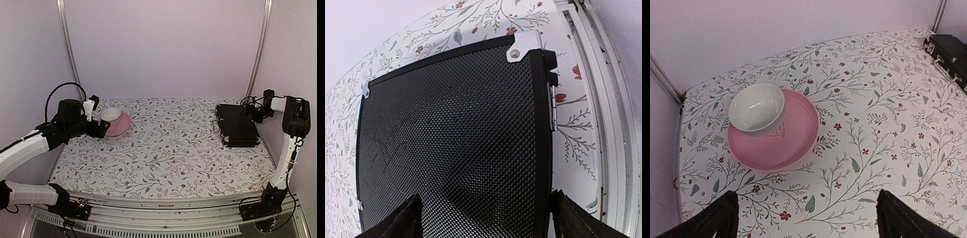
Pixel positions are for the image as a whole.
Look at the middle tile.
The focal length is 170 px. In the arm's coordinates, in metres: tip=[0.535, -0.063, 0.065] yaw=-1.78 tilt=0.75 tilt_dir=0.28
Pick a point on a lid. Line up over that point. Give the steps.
Lid: pixel (483, 225)
Where the gripper would land: (486, 204)
Error right in the image: about 0.011 m
Error up in the image: about -0.002 m
Image right, in the arm's axes = (cos(yaw), sin(yaw)) = (cos(-1.78), sin(-1.78)) = (-0.208, -0.978)
Image up, in the arm's axes = (-sin(yaw), cos(yaw)) = (0.978, -0.208)
Move = error right * image right + error up * image up = 0.011 * (-0.208, -0.978) + (-0.002) * (0.978, -0.208) = (-0.004, -0.010) m
New position = tip + move = (0.535, -0.063) + (-0.004, -0.010) = (0.531, -0.073) m
Distance to move = sqrt((-0.004)^2 + (-0.010)^2) = 0.011 m
Lined up before the move (within 0.02 m)? 0.011 < 0.02, so yes
